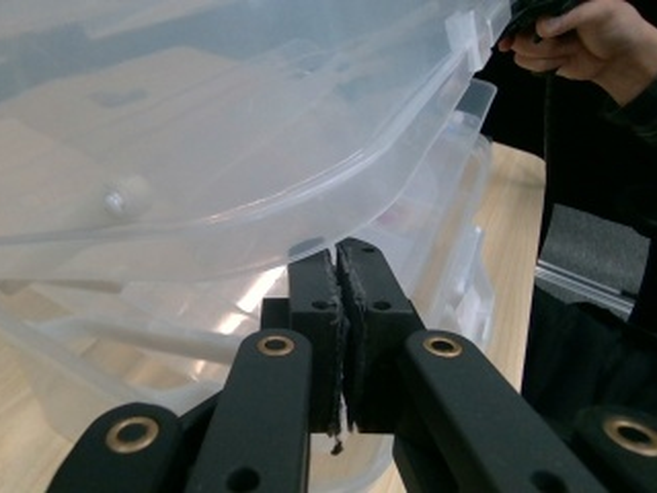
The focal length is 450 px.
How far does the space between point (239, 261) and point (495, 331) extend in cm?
30.1

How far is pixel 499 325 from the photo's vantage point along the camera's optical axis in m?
0.36

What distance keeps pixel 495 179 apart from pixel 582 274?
112.8cm

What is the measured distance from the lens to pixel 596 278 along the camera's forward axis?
4.800ft

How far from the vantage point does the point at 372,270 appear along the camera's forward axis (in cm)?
9.3

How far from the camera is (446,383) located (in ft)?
0.21

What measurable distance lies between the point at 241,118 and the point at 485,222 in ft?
1.32

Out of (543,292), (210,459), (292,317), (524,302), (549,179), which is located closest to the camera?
(210,459)

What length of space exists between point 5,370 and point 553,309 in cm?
47.8

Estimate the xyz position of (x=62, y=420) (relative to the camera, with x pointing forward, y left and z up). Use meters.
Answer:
(0.230, 0.145, -0.095)

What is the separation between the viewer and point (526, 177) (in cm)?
54.4

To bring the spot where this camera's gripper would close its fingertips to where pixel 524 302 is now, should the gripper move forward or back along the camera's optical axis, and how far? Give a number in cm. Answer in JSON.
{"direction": "forward", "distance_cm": 26.7}

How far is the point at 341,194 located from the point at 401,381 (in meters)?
0.04

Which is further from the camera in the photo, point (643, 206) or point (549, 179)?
point (549, 179)

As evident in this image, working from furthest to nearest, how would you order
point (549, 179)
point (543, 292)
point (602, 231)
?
1. point (602, 231)
2. point (549, 179)
3. point (543, 292)

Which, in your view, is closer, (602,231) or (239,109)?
(239,109)

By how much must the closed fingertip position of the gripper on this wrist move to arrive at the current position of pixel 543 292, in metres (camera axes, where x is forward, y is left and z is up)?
(0.375, -0.225, -0.041)

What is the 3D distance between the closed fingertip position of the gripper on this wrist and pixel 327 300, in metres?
0.03

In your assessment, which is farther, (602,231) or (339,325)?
(602,231)

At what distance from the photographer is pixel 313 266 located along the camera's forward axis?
0.10 meters

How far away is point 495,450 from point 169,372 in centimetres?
24.3

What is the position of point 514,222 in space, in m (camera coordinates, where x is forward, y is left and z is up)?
(0.468, -0.187, 0.024)

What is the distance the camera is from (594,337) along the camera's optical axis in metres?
0.45

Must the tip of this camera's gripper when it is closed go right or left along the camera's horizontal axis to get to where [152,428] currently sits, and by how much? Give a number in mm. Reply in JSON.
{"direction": "left", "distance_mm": 22}

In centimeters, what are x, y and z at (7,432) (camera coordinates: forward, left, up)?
(22.3, 17.2, -10.0)

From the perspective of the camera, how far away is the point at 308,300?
82mm

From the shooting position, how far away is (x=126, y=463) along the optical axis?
0.154ft
